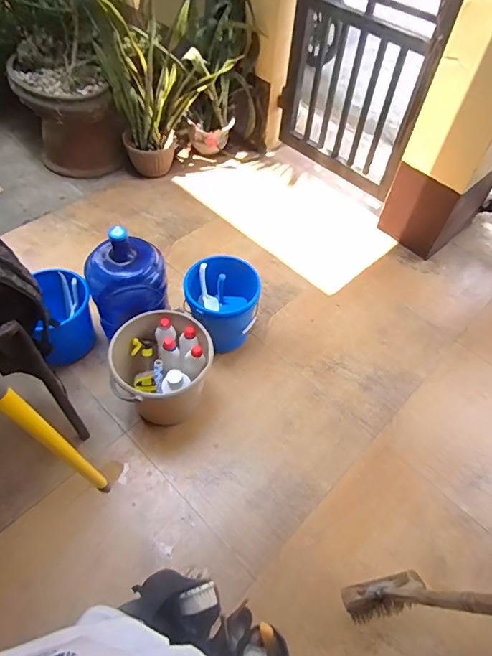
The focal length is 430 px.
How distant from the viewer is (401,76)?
1.809m

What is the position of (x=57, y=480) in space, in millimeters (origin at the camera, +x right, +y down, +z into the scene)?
(-592, 478, 1341)

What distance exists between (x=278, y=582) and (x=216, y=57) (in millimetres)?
2206

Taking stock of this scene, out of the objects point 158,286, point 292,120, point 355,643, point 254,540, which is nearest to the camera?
point 355,643

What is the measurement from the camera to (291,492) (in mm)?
1340

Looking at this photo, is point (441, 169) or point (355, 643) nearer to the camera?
point (355, 643)

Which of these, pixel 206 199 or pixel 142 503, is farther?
pixel 206 199

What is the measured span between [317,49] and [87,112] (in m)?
1.121

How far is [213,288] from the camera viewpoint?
153.3cm

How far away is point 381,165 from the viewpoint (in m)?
2.090

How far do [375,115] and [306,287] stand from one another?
2.898ft

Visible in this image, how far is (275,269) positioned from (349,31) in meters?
1.090

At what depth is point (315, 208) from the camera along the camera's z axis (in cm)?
229.0

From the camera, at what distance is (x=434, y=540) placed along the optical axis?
1.320 metres

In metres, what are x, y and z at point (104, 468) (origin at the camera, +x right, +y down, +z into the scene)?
(-0.462, 0.457, 1.396)

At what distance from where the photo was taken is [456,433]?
1.509 m

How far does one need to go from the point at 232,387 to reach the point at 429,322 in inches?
35.43

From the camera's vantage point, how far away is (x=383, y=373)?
64.15 inches

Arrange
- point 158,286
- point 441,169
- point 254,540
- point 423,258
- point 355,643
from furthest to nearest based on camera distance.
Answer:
point 423,258 > point 441,169 > point 158,286 > point 254,540 > point 355,643

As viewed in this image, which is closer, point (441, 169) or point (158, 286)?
point (158, 286)

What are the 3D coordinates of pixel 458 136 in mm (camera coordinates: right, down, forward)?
(820, -740, 1652)

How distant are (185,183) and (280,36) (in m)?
0.824

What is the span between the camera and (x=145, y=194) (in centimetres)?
215.1
